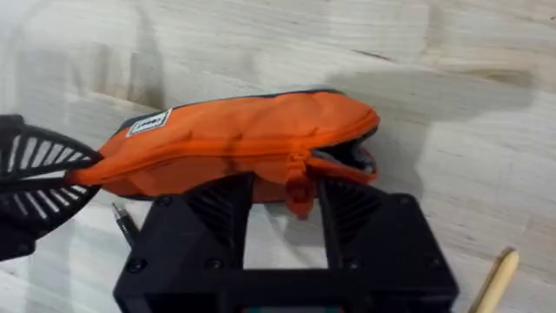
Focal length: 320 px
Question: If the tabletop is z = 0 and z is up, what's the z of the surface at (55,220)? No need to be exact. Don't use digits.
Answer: One hundred four millimetres.

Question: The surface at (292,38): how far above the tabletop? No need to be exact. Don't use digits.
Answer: Zero millimetres.

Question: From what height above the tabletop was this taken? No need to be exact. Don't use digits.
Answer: Two hundred seventy-four millimetres.

